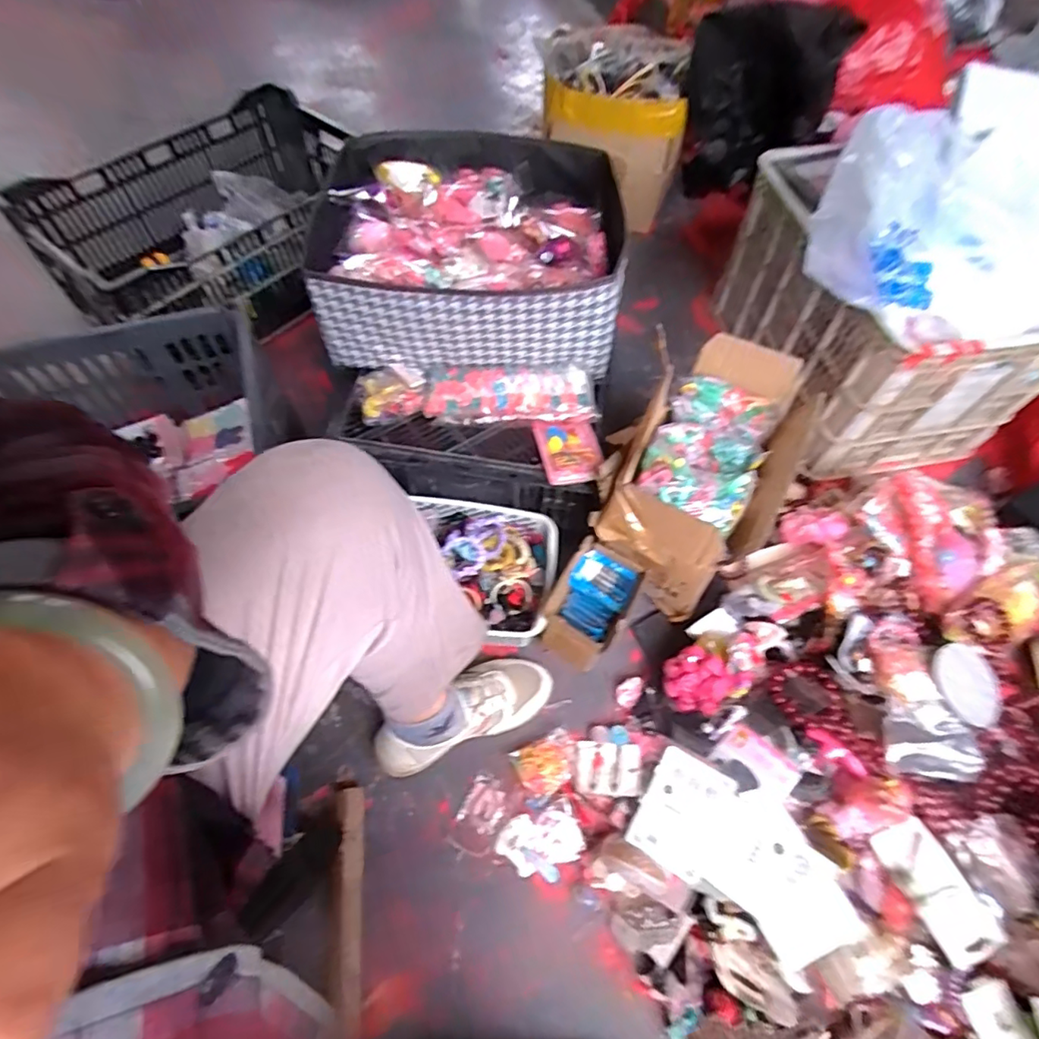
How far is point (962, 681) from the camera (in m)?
0.655
